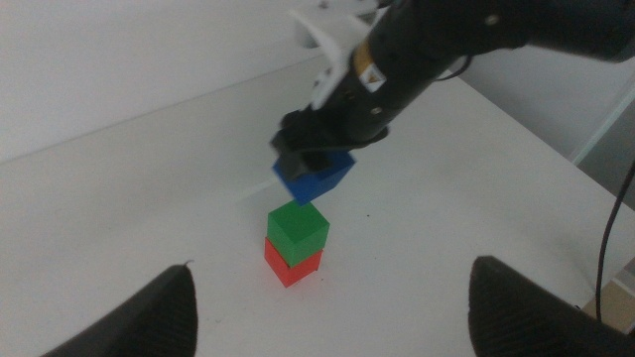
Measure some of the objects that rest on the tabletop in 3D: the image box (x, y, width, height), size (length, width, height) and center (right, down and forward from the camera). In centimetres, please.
red cube: [265, 238, 57, 50]; [6.7, 3.6, 4.4]; [-3.3, 11.0, 54.3] cm

